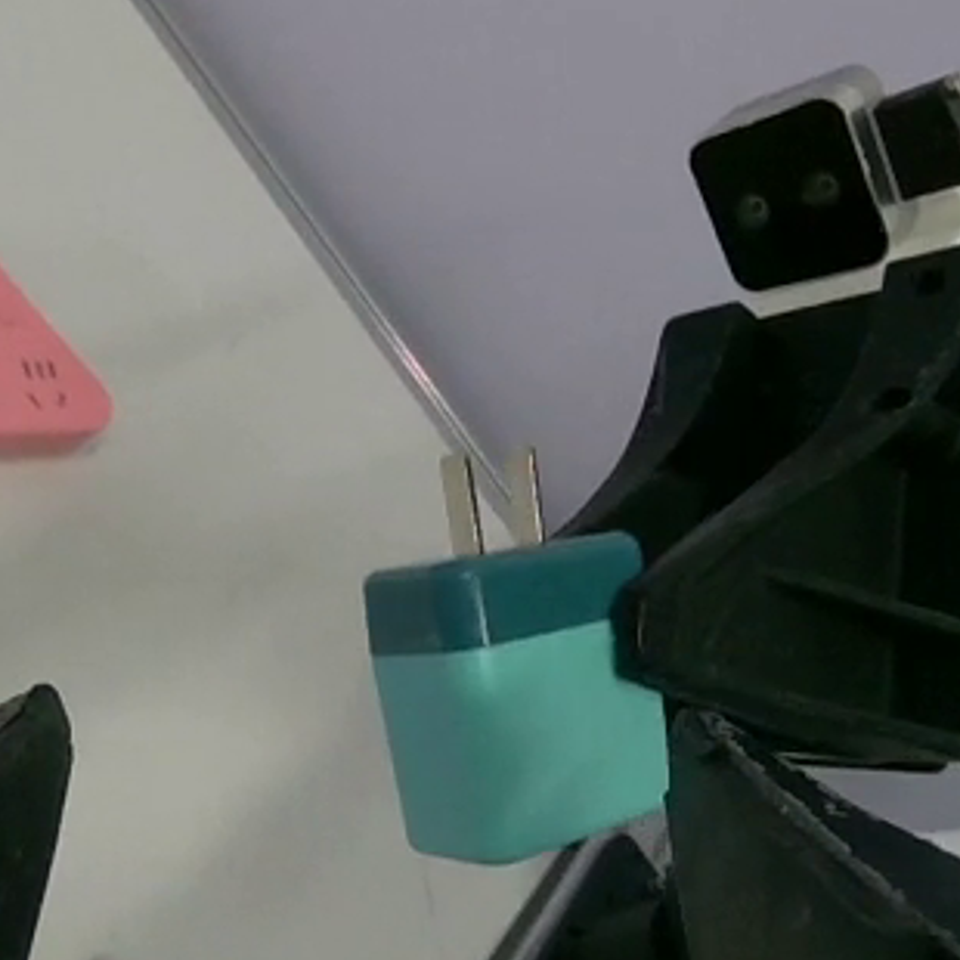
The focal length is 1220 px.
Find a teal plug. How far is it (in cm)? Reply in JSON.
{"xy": [524, 747], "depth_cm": 17.9}
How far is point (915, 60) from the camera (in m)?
0.646
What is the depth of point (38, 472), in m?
0.540
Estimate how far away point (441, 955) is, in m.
0.576
